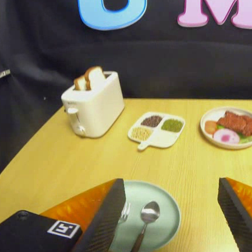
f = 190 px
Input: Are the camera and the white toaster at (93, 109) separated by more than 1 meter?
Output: No.
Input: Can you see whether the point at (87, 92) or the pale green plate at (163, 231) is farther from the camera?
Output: The point at (87, 92).
